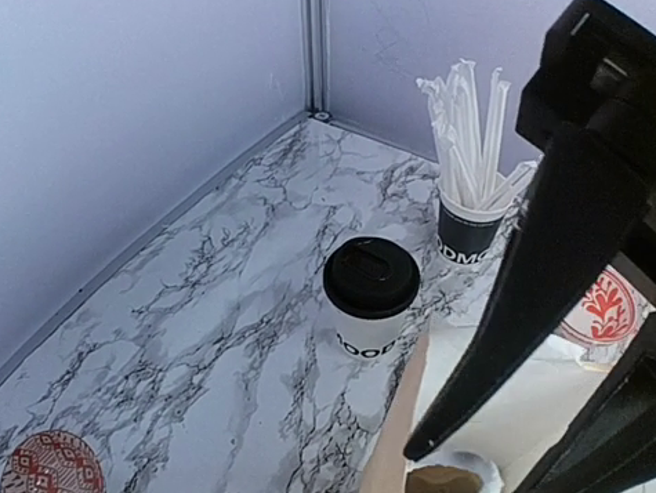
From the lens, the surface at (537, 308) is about 3.2 inches away.
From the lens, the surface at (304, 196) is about 26.4 inches away.
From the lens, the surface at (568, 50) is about 3.2 inches away.
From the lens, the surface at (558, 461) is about 3.6 inches away.
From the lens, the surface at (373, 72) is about 30.3 inches away.
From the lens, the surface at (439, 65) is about 27.2 inches away.
